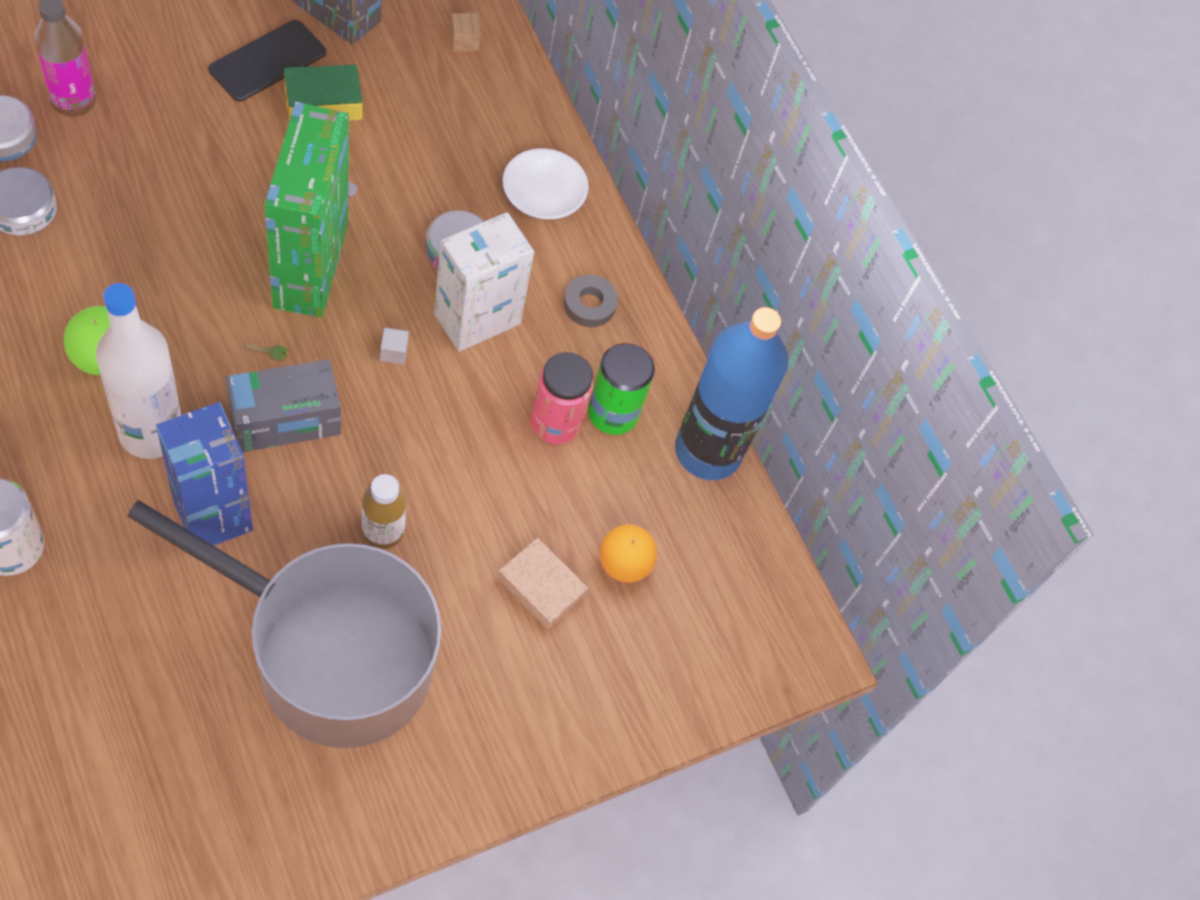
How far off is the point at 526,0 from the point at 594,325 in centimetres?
76.5

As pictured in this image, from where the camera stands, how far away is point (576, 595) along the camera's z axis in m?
1.851

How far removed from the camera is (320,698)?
177.3 cm

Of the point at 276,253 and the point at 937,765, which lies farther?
the point at 937,765

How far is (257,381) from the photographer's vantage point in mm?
1863

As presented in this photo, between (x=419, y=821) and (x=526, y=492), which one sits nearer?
(x=419, y=821)

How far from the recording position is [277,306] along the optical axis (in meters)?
1.988

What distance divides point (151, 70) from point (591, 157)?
0.604 metres

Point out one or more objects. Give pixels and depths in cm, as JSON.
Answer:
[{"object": "box", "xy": [284, 405], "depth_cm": 185.4}, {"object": "phone", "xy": [266, 60], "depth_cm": 215.8}]

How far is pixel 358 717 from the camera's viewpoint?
165.6 centimetres

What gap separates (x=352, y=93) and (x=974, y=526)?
997 millimetres

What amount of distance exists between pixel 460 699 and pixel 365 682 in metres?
0.109

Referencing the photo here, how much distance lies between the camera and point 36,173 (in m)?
1.994

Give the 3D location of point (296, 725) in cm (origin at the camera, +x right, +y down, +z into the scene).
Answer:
(-33.0, 29.9, 172.1)

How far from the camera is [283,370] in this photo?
1.875m

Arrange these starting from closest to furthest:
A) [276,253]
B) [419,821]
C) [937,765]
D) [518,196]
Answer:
[419,821]
[276,253]
[518,196]
[937,765]

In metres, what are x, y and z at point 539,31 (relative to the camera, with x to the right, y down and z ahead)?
(-0.097, -0.671, 2.540)

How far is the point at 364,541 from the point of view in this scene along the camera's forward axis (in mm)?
1870
